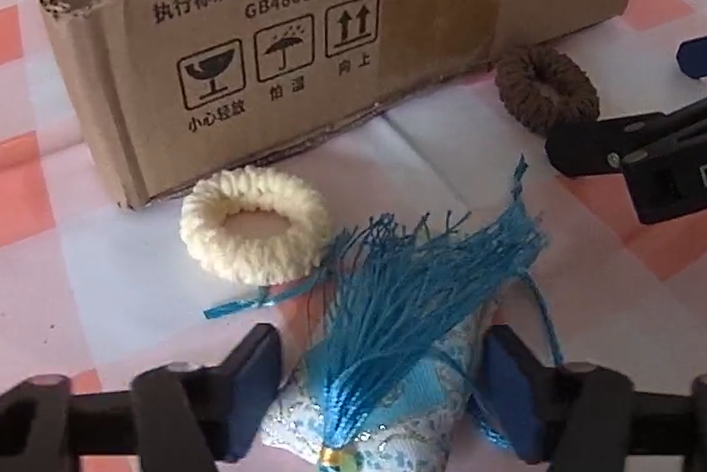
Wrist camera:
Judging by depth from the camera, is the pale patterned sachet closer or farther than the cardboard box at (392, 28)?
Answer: Closer
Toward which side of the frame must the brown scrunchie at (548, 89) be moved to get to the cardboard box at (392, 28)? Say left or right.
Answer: Left
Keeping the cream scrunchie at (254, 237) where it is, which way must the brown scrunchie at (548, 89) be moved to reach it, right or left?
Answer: Left
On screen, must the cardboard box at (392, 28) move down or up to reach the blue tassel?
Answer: Down
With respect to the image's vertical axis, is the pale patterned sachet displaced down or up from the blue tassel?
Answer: Down
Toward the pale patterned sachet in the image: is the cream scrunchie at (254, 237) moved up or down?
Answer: Down
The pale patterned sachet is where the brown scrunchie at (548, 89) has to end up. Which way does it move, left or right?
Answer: Left
